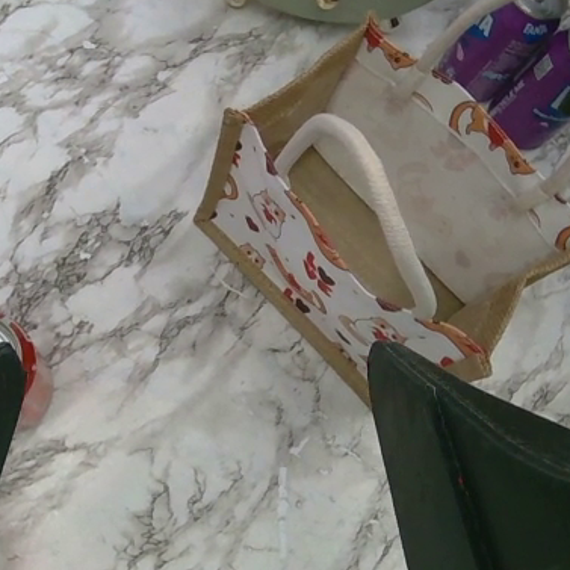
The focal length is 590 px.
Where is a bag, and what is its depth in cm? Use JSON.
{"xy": [330, 197], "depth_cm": 51.7}
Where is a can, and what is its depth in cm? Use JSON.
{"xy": [505, 40], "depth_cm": 49.7}
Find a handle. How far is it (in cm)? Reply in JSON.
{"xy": [316, 126], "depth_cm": 28.4}
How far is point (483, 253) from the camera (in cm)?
44.1
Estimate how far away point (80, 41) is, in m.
0.537
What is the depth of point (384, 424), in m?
0.137
